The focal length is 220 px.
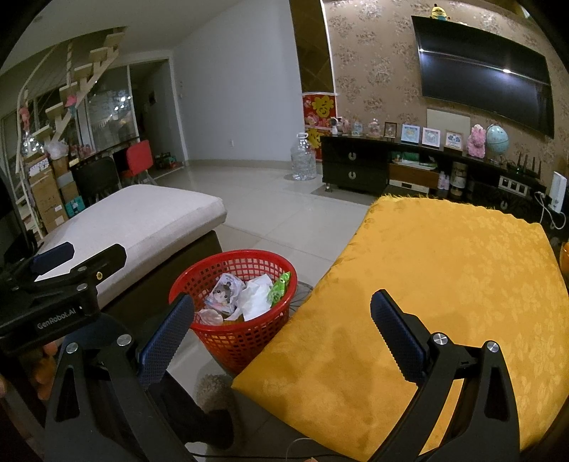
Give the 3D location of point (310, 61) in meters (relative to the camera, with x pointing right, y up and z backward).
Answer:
(0.245, 1.563, -1.521)

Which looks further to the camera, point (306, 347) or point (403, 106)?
point (403, 106)

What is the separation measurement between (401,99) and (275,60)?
1302 mm

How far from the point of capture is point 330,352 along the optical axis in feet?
0.76

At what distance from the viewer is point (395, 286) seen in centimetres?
30.6

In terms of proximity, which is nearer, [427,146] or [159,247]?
[159,247]

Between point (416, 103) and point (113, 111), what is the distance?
12.622 ft

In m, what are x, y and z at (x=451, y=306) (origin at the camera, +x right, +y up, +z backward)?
(0.254, -0.110, -0.245)

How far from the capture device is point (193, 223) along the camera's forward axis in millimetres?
575

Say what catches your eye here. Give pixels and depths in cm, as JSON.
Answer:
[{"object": "yellow cloth", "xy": [426, 284], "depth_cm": 29.4}]

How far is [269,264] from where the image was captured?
0.41m

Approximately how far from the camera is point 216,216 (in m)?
0.63

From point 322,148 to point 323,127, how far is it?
484mm

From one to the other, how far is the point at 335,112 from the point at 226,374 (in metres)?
1.98

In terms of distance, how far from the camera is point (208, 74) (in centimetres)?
226.9

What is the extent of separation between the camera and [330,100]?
164.5cm

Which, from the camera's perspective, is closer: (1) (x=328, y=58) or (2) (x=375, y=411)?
(2) (x=375, y=411)

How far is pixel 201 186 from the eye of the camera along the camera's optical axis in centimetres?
225.9
